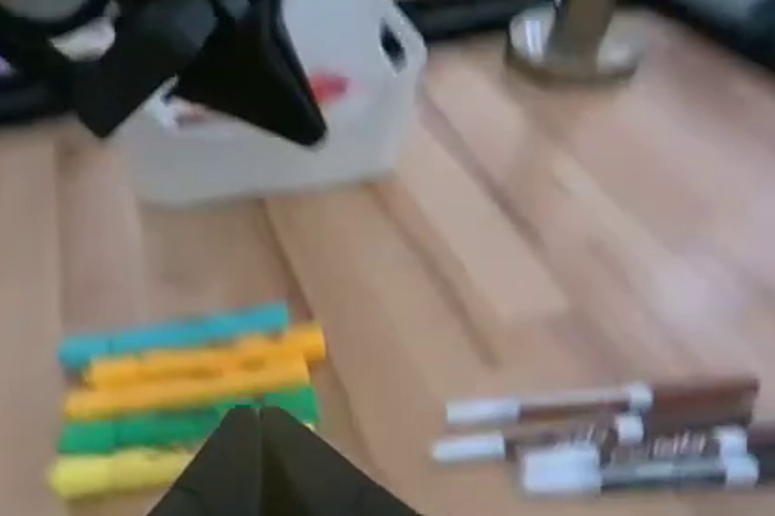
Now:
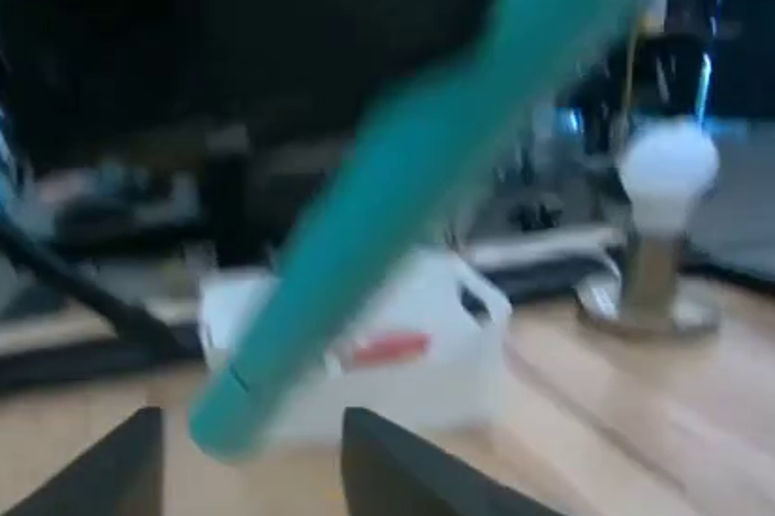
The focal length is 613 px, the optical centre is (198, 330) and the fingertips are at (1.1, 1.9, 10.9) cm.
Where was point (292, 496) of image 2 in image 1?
[200, 254]
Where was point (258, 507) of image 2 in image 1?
[167, 264]
